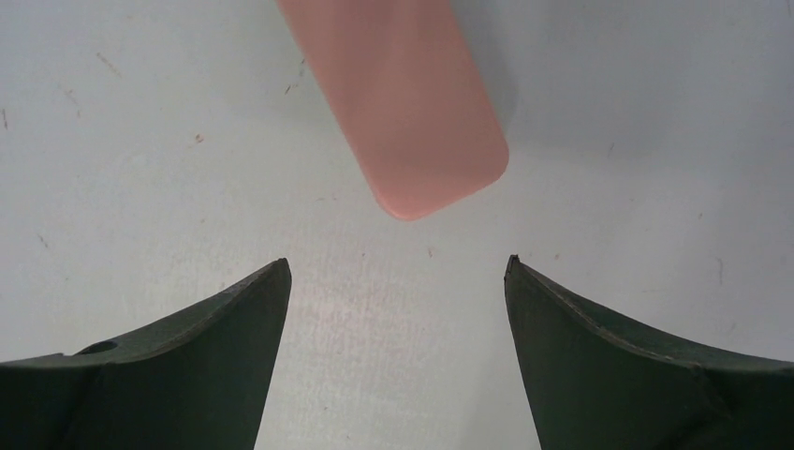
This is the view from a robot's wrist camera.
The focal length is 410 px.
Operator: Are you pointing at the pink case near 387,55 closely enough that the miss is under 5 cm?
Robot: Yes
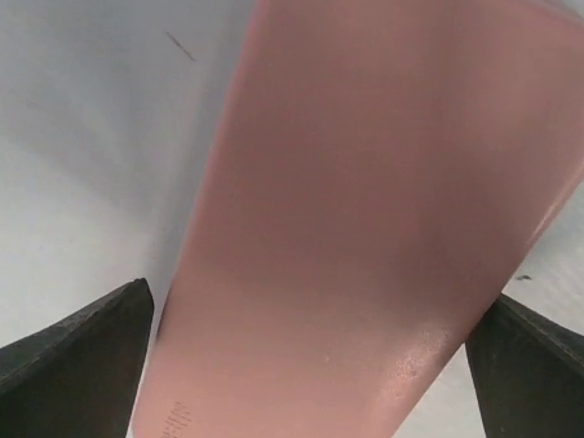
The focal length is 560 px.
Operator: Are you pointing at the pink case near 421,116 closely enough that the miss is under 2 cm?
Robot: No
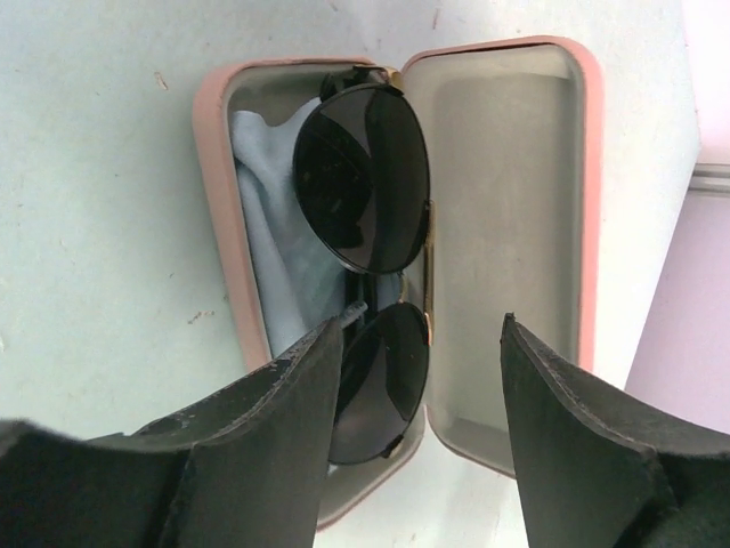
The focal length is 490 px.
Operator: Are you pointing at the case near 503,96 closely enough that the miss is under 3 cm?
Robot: No
